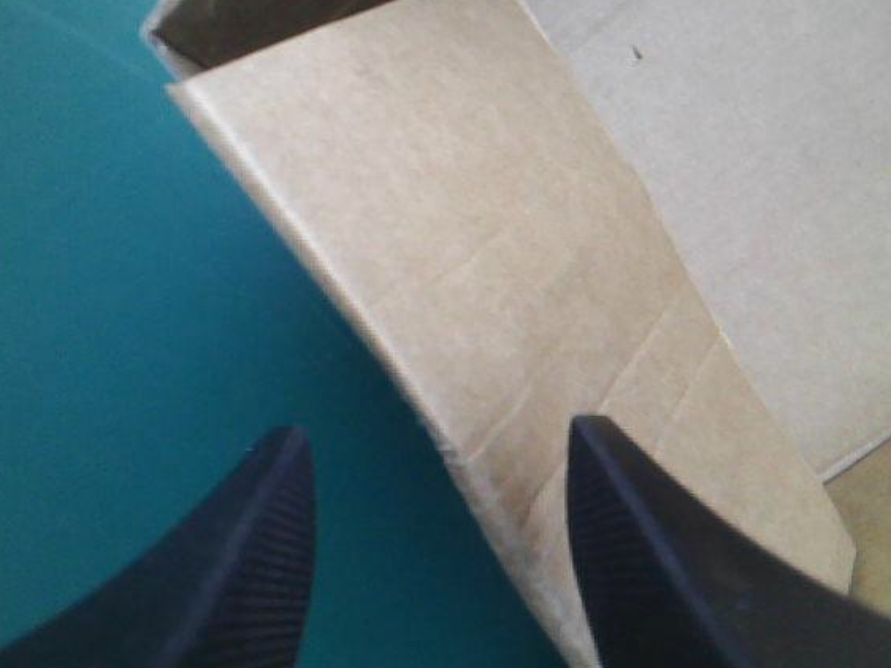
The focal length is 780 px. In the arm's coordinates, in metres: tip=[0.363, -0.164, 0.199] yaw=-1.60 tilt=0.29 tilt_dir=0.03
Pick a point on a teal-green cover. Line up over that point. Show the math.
Teal-green cover: at (73, 248)
Going straight down, the gripper lands at: (440, 462)
Error right in the picture: about -0.110 m
Error up in the picture: about 0.034 m
Picture right, in the arm's axes = (cos(yaw), sin(yaw)) = (cos(-1.60), sin(-1.60)) = (-0.029, -1.000)
Picture up, in the arm's axes = (-sin(yaw), cos(yaw)) = (1.000, -0.029)
Move = error right * picture right + error up * picture up = -0.110 * (-0.029, -1.000) + 0.034 * (1.000, -0.029) = (0.037, 0.109) m
Goal = tip + move = (0.363, -0.164) + (0.037, 0.109) = (0.400, -0.055) m
Distance to move = sqrt(0.037^2 + 0.109^2) = 0.115 m
Lined up before the move (within 0.02 m)? 0.115 >= 0.02, so no
